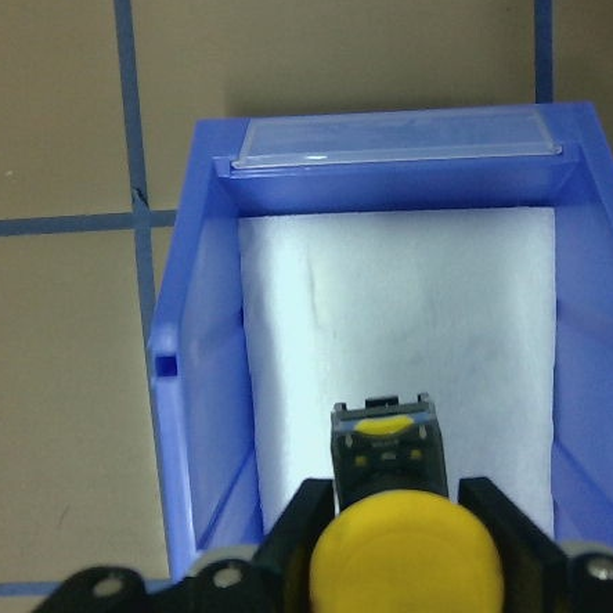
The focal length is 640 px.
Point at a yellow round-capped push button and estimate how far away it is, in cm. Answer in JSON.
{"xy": [400, 551], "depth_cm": 12.6}
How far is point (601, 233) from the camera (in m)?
0.28
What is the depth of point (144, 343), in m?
0.39
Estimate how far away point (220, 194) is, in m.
0.32
